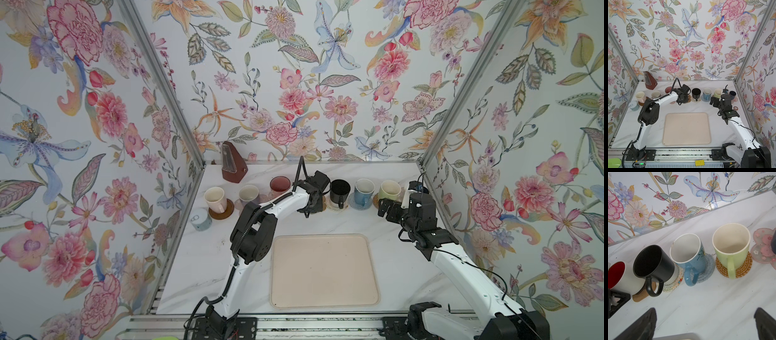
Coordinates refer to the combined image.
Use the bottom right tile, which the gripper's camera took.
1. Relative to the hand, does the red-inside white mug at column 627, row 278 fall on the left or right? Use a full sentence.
Relative to the end effector, the red-inside white mug at column 627, row 278 falls on the left.
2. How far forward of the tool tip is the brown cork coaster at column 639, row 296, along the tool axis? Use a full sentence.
In the pointing direction, the distance still to close between the jaws and the brown cork coaster at column 639, row 296 is 18.6 cm.
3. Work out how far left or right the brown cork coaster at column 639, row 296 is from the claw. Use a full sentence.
The off-center distance of the brown cork coaster at column 639, row 296 from the gripper centerline is 21.8 cm to the left.
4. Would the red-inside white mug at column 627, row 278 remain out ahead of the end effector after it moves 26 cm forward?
No
